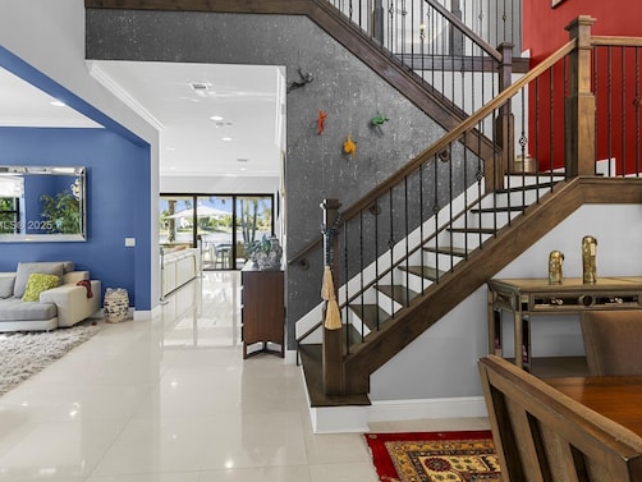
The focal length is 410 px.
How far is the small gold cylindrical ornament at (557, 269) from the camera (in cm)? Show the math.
Endpoints: (557, 250), (554, 284)
Actual span ≈ 21.4 cm
Apparent span = √((557 - 554)² + (284 - 250)²) = 34 px
Distance from the camera = focal length · actual span / apparent span = 410 · 21.4 / 34 = 258.1 cm
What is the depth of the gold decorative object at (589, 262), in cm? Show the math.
Endpoints: (589, 235), (589, 284)
Actual span ≈ 30.8 cm
Apparent span = 284 - 235 = 49 px
Distance from the camera = focal length · actual span / apparent span = 410 · 30.8 / 49 = 257.7 cm
